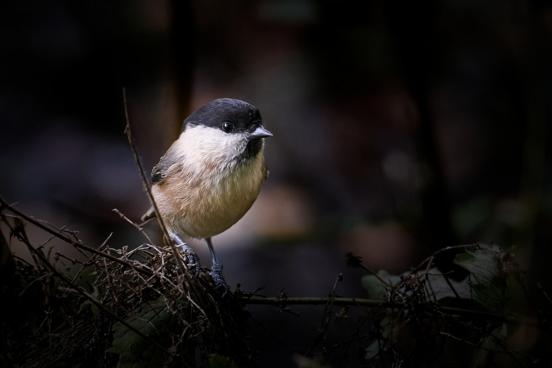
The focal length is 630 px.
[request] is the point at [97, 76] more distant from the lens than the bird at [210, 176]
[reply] Yes.
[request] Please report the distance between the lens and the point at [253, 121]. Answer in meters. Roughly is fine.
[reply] 0.24 m.
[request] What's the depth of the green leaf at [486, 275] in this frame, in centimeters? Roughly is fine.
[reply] 21 cm.
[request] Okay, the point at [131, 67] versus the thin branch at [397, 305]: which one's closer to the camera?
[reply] The thin branch at [397, 305].
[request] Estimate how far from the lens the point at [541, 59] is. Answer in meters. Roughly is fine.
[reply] 0.31 m.
